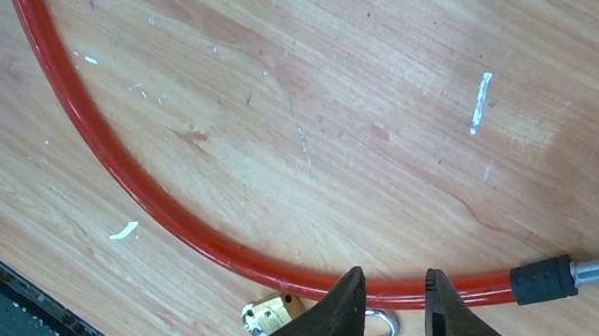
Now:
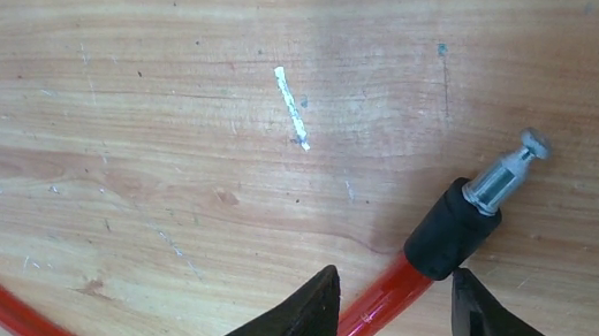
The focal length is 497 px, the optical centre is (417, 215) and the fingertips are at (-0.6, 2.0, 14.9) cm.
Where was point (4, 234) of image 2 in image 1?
[127, 55]
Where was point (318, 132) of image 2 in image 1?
[488, 127]
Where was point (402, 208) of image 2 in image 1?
[516, 202]
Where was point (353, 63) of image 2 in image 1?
[545, 100]
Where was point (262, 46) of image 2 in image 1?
[485, 53]
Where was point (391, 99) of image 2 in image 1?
[556, 134]
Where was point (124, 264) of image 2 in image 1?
[243, 134]
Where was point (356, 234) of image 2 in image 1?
[470, 203]
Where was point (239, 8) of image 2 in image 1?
[485, 21]
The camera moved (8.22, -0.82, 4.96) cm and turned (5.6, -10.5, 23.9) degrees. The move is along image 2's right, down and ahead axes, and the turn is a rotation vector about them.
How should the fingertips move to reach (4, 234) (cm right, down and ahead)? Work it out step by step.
Same point in image 1: (127, 55)
Lens distortion: small
With the camera's turn undone = (127, 55) rotated by (-5.6, 10.5, -23.9) degrees = (214, 217)
Disparity in x = 214 - 4 = 210 px
Pixels from centre = 214 - 417 = -203 px
Depth = (focal length * move right - pixels from centre * move ahead) / disparity = (497 * 8.22 - (-203) * 4.96) / 210 = (4085.34 - (-1006.88)) / 210 = 5092.22 / 210 = 24.2 cm
Right of the camera: about -20.4 cm
Down from the camera: about 0.9 cm
From the fingertips = (right, down, depth) - fingertips = (-20.4, 0.9, 24.2) - (-0.6, 2.0, 14.9) = (-19.8, -1.1, 9.3) cm
Is that point where the fingertips would close? no
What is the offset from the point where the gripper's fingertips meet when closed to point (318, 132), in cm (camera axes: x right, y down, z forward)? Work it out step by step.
Same point in image 1: (488, 127)
Lens distortion: small
With the camera's turn undone = (488, 127) rotated by (-5.6, 10.5, -23.9) degrees = (547, 132)
Disparity in x = 547 - 318 = 229 px
Pixels from centre = 547 - 417 = 130 px
Depth = (focal length * move right - pixels from centre * move ahead) / disparity = (497 * 8.22 - 130 * 4.96) / 229 = (4085.34 - 644.8) / 229 = 3440.54 / 229 = 15.0 cm
Right of the camera = (x - centre x) * depth / focal length = (318 - 417) * 15.0 / 497 = -3.0 cm
Down from the camera = (y - centre y) * depth / focal length = (132 - 215) * 15.0 / 497 = -2.5 cm
From the fingertips = (right, down, depth) - fingertips = (-3.0, -2.5, 15.0) - (-0.6, 2.0, 14.9) = (-2.4, -4.5, 0.1) cm
Is that point where the fingertips would close? no
